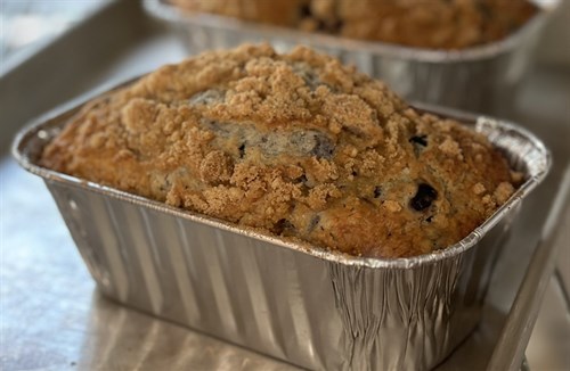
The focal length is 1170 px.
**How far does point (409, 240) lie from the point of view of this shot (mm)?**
438 millimetres

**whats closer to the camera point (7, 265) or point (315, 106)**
point (315, 106)

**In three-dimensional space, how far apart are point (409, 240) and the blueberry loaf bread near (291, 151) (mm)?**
58 millimetres

